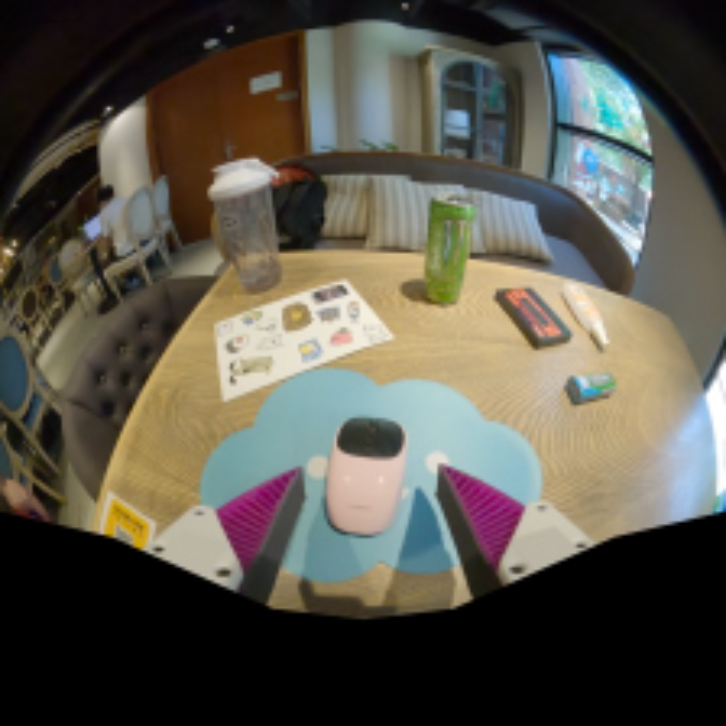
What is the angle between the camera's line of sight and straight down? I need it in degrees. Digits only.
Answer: 41
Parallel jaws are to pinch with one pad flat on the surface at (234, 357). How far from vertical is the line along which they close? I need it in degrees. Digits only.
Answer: 1
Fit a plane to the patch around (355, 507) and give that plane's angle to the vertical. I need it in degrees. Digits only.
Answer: 66
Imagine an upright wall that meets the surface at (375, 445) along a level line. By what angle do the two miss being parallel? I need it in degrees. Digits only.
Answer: 85
